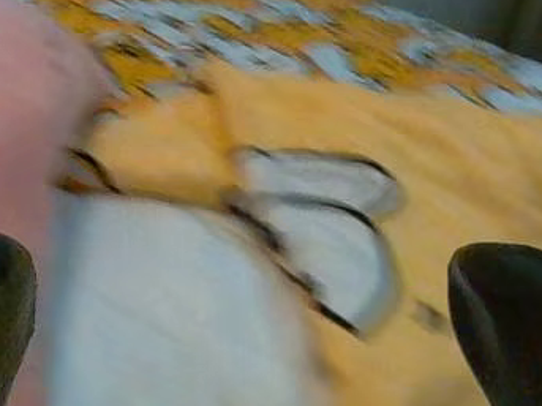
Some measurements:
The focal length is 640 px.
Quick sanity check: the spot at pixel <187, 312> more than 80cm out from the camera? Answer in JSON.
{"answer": false}
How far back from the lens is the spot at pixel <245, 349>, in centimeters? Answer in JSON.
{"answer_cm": 35.5}
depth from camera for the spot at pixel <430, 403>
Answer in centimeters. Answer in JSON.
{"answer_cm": 34.0}
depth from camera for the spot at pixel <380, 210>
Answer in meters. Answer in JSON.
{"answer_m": 0.442}
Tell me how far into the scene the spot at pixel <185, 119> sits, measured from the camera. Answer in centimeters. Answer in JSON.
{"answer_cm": 51.1}
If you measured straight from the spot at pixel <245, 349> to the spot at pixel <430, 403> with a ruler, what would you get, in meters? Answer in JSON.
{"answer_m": 0.098}
